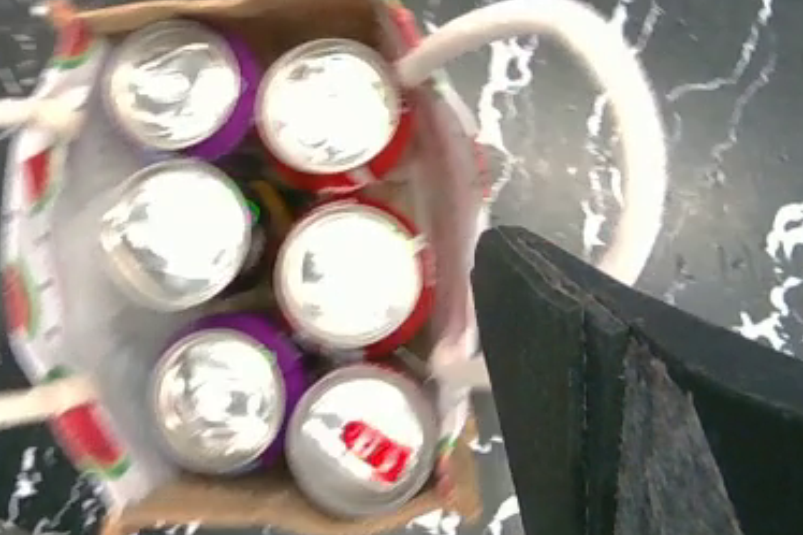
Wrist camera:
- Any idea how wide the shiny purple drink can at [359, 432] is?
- 2.1 inches
